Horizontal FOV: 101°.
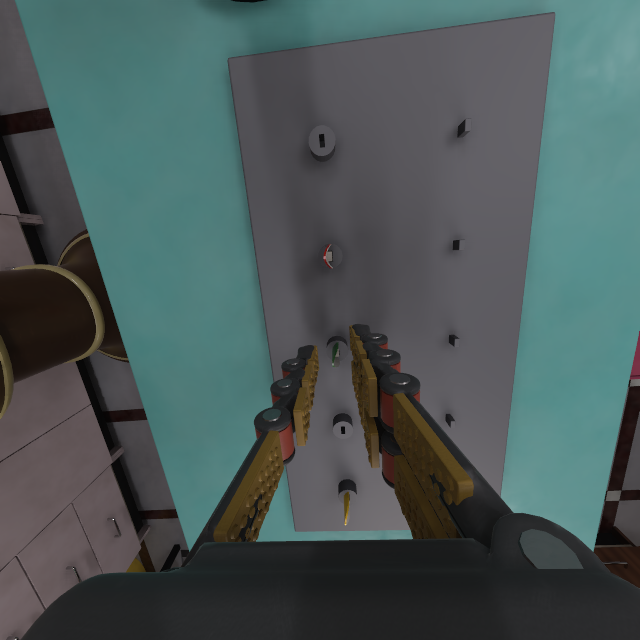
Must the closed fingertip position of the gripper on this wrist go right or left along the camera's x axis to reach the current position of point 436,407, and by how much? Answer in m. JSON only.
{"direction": "right", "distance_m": 0.095}

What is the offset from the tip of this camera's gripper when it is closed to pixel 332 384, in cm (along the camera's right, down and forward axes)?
(0.2, 2.7, 6.7)

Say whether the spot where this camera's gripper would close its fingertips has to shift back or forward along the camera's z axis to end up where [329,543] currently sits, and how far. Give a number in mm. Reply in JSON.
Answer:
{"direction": "back", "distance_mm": 118}

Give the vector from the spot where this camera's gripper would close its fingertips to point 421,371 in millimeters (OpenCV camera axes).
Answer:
(78, 14, 60)

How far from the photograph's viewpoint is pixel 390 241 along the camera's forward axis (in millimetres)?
200

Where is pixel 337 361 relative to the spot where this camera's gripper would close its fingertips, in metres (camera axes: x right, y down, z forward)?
(0.004, 0.002, 0.039)

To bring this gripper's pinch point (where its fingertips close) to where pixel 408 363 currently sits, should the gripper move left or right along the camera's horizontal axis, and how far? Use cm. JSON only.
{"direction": "right", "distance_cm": 6.7}

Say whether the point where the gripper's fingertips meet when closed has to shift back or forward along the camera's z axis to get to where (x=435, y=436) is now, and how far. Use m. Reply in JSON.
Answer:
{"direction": "back", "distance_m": 0.096}

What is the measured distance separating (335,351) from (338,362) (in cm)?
1.5

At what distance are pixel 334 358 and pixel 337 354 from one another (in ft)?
0.064

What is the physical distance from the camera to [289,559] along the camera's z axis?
45 mm

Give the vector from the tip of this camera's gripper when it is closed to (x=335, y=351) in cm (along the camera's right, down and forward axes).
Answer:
(0.2, -0.7, 2.9)

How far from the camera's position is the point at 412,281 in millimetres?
207

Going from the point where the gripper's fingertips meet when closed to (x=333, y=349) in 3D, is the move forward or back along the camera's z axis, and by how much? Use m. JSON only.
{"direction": "forward", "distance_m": 0.039}

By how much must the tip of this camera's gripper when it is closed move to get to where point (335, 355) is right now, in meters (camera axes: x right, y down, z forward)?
(0.002, -0.005, 0.025)

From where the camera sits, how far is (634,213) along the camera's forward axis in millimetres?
194

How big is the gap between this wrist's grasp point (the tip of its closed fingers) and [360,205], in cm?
12.1

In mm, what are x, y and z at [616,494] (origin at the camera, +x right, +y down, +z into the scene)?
(1367, 805, 1203)

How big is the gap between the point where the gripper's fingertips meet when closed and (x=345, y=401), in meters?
0.084

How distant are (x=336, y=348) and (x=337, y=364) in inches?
0.49
